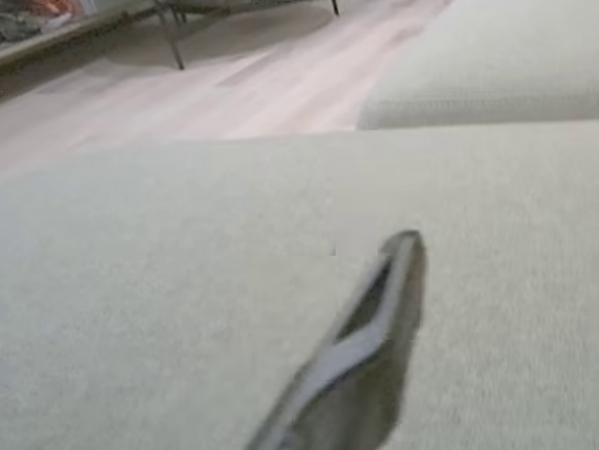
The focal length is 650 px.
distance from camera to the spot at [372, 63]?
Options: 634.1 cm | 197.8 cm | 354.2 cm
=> 197.8 cm
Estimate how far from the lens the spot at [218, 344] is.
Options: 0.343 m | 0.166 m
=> 0.343 m
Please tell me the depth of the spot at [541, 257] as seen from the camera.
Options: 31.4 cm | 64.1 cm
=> 31.4 cm
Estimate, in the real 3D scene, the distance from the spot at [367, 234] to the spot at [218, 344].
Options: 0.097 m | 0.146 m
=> 0.097 m
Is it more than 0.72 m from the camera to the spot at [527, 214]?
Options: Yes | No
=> No
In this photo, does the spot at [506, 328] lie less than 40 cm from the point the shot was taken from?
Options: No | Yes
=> Yes
